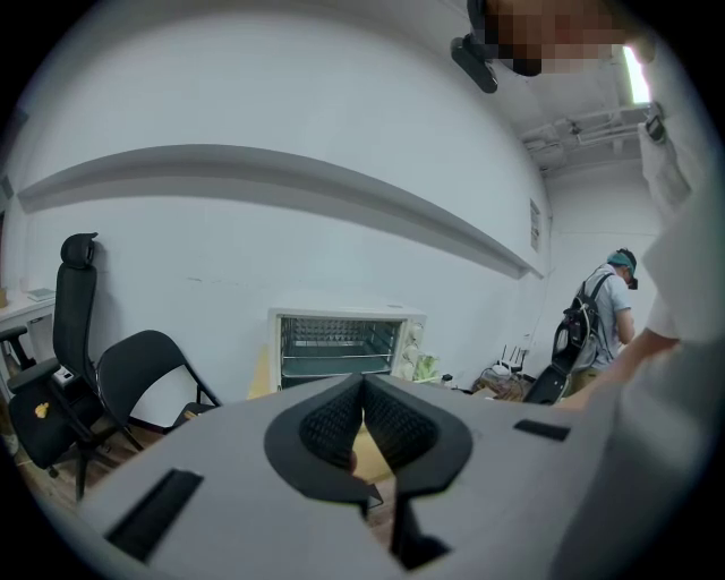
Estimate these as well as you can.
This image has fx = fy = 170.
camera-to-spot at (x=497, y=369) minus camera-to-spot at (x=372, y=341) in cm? ~79.7 centimetres
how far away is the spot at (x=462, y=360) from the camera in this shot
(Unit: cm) ~133.0 centimetres
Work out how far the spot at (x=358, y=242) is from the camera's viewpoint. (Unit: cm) ~81.4 centimetres
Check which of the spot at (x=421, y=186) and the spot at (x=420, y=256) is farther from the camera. the spot at (x=420, y=256)
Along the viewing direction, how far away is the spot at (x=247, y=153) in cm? ~47.5 centimetres
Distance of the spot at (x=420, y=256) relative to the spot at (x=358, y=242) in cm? ~39.5 centimetres
